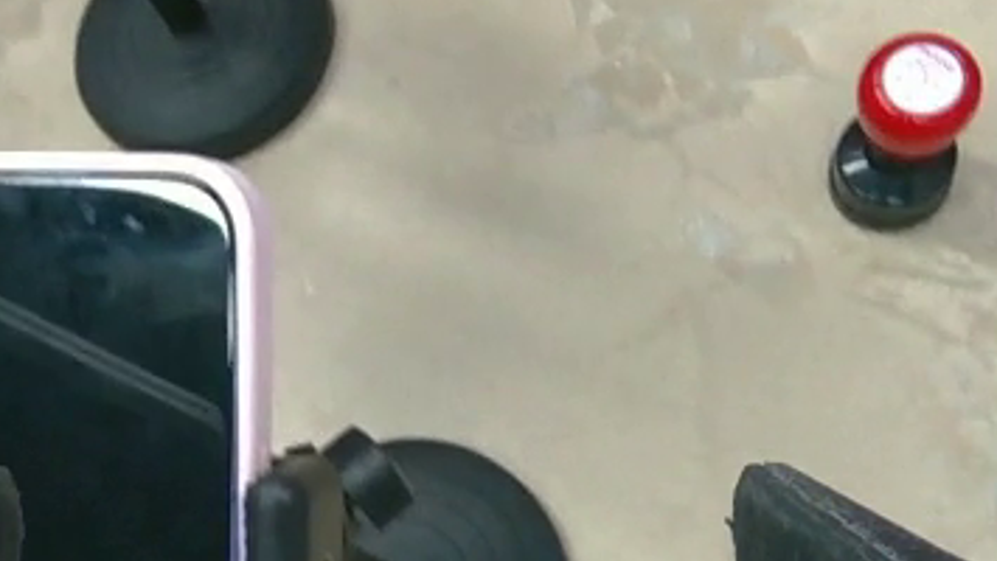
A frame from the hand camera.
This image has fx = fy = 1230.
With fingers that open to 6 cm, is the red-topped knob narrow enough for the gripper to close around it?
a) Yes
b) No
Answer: a
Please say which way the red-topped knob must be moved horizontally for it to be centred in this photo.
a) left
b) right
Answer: a
